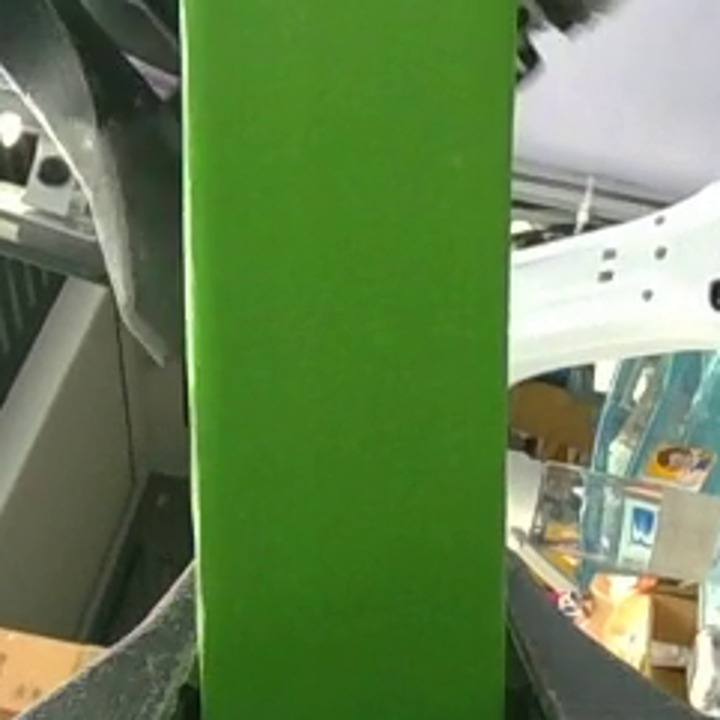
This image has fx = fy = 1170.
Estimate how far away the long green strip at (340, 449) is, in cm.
8.8
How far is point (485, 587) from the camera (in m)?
0.090
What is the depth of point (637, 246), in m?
0.498
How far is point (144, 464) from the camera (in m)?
4.577
